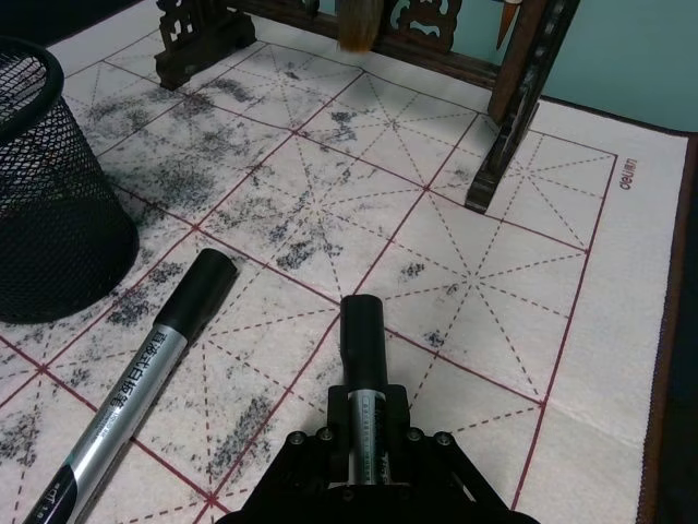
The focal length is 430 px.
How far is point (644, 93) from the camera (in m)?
0.31
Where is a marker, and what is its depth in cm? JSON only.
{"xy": [204, 286], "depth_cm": 20.4}
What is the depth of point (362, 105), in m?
0.32
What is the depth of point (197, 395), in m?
0.19
